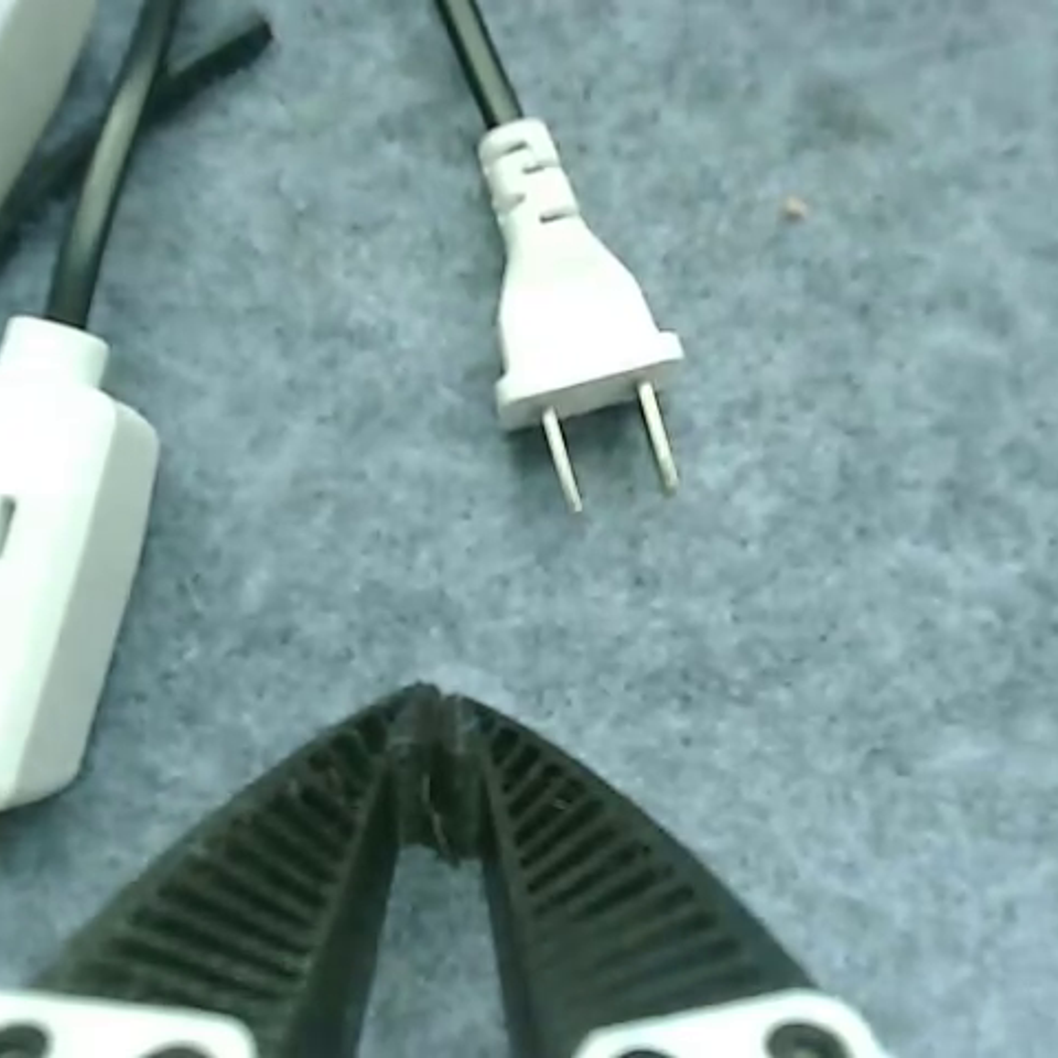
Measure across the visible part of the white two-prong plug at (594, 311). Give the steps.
True size ≈ 1.9 cm
Endpoints: (500, 318), (649, 308)
Apparent size = √((649 − 500)² + (318 − 308)²) = 149 px
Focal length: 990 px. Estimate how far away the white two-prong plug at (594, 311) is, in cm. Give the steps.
Depth = focal length × true size / apparent size = 990 × 1.9 / 149 = 12.6 cm
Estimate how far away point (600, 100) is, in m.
0.139
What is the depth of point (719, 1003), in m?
0.078
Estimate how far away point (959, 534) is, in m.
0.133
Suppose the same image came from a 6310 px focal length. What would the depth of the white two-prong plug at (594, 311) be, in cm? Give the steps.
Depth = focal length × true size / apparent size = 6310 × 1.9 / 149 = 80.5 cm
